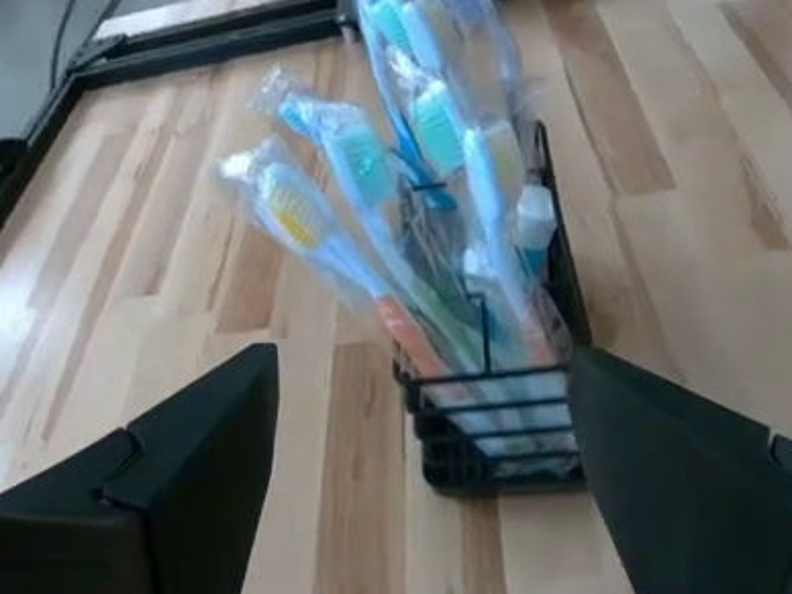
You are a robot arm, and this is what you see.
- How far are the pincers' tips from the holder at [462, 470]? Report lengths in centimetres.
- Roughly 21.5 cm.
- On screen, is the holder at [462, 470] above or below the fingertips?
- Below.
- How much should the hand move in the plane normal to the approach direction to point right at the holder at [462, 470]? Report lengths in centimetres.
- 3.5 cm to the right, 13.7 cm down.
